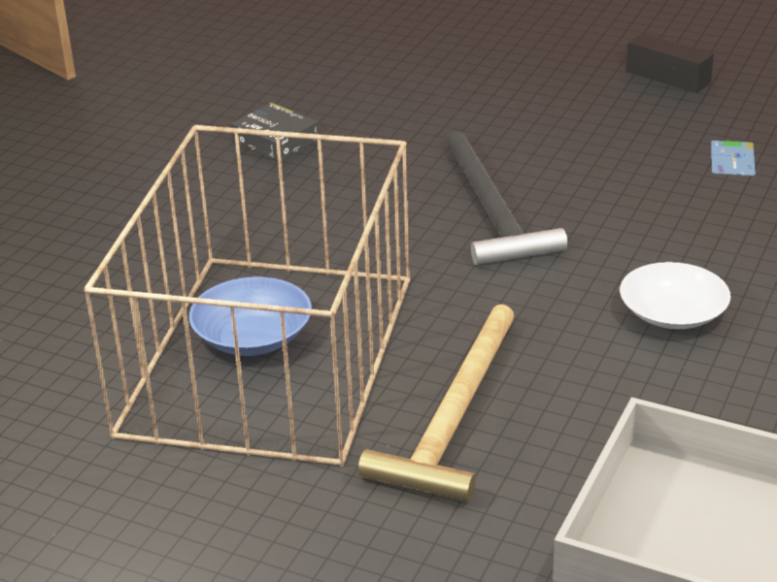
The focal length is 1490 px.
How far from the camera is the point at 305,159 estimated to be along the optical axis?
197.1cm

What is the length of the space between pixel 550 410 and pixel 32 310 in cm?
60.6

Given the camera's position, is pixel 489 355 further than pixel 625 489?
Yes

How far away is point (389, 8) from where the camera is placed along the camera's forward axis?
2366 millimetres

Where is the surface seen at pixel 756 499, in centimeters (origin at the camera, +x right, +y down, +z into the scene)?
(34.5, 19.6, 140.2)

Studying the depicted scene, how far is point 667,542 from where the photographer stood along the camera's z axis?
1358 millimetres

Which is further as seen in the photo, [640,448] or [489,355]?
[489,355]

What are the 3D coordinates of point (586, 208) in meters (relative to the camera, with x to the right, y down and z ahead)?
(0.245, -0.103, 1.848)

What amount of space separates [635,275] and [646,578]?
1.592ft

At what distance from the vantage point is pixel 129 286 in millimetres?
1513

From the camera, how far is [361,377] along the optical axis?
151.6cm

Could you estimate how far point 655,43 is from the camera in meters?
2.125

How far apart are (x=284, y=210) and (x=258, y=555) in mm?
476

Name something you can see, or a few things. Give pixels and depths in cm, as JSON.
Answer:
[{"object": "card", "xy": [732, 157], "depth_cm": 193.9}, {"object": "bowl", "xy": [250, 323], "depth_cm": 166.0}]

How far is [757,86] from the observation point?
210.3 cm

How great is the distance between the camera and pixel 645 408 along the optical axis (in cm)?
145.1

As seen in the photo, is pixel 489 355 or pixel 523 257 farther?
pixel 523 257

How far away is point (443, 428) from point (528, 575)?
0.637 feet
